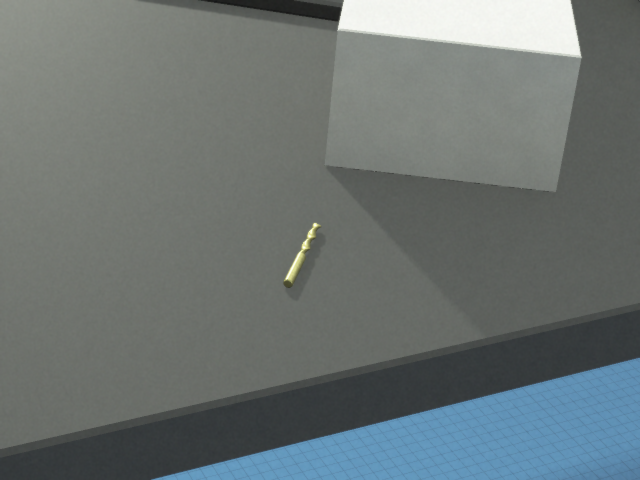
The z-distance from the camera to pixel [378, 20] is 65.7 centimeters.
Along the camera's viewing axis, the box located at [454, 89] is 65.4 centimeters out.
Of pixel [606, 413] and pixel [325, 67], the shallower in depth is pixel [325, 67].
The camera depth at pixel [447, 71] is 65.0 centimeters.
The real-world distance between the box located at [454, 89] and pixel [133, 207] is approximately 15.7 centimeters.
